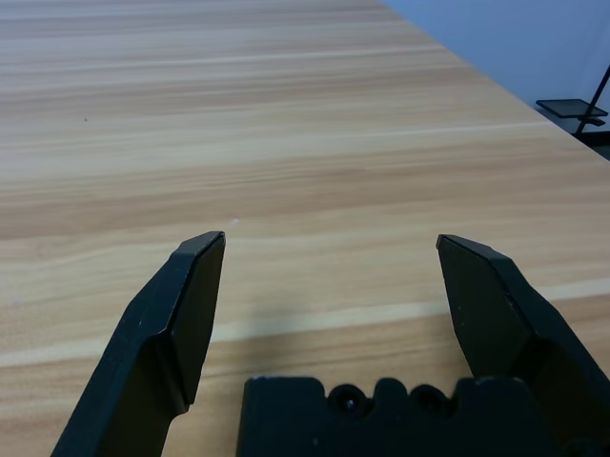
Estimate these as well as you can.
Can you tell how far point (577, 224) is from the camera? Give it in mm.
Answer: Looks like 214 millimeters.
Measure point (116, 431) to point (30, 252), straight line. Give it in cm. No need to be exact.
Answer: They're about 18 centimeters apart.
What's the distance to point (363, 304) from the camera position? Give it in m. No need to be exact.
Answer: 0.17 meters from the camera.
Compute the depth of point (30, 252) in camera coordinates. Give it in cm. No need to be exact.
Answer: Roughly 20 centimeters.
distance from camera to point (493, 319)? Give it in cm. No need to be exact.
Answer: That's 9 centimeters.
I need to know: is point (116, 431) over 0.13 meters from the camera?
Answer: Nope.
